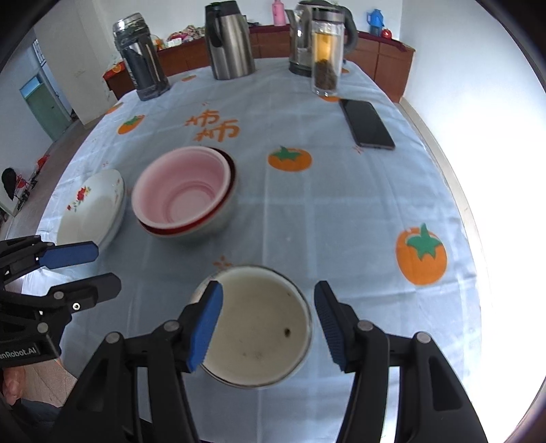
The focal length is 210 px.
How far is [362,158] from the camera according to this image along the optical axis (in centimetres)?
28.9

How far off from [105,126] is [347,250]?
792 millimetres

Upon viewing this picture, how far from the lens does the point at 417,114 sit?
4.928 feet

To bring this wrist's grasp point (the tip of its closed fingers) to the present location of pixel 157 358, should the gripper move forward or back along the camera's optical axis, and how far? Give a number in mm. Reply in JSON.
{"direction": "back", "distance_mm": 73}

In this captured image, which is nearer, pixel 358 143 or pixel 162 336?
pixel 162 336

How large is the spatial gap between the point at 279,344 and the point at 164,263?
0.547 feet

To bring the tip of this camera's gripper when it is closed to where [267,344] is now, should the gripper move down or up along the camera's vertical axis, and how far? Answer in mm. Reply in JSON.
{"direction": "down", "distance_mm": 75}

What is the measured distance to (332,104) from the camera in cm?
36.9

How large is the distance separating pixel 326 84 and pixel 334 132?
0.548 ft

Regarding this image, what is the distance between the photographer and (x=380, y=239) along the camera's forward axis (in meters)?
0.227

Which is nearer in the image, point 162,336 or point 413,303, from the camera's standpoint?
point 162,336

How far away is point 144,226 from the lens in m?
0.196

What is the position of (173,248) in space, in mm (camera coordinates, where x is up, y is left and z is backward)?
(-19, 118, -246)

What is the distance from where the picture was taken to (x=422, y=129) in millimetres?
1477

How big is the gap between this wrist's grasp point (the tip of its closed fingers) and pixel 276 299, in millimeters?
74

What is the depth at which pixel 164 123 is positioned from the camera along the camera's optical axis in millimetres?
398

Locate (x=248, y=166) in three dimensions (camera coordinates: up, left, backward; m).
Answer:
(0.099, 0.027, -0.297)

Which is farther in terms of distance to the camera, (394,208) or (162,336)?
(394,208)

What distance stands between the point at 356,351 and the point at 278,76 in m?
0.627

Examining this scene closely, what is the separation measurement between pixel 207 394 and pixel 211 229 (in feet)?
0.582

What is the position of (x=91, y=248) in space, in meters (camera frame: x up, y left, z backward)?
(-0.013, 0.153, -0.134)

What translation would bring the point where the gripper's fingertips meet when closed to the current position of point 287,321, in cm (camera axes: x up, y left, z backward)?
(-5.2, -2.0, -6.6)

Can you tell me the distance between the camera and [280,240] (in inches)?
9.39

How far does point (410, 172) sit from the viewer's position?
27.1cm

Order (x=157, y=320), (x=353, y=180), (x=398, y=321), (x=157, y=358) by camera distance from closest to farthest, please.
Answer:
(x=157, y=358) → (x=398, y=321) → (x=157, y=320) → (x=353, y=180)

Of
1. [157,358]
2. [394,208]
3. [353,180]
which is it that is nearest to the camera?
[157,358]

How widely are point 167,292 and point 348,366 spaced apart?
0.217 meters
